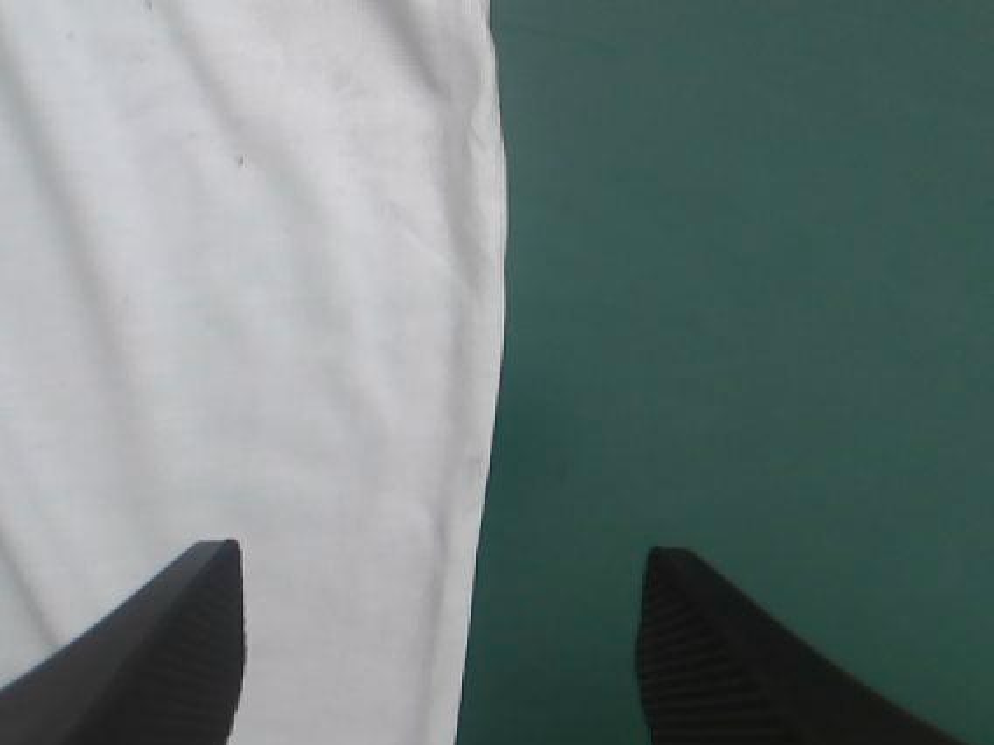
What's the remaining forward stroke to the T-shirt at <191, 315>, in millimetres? 155 millimetres more.
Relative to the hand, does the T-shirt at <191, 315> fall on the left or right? Confirmed: left.
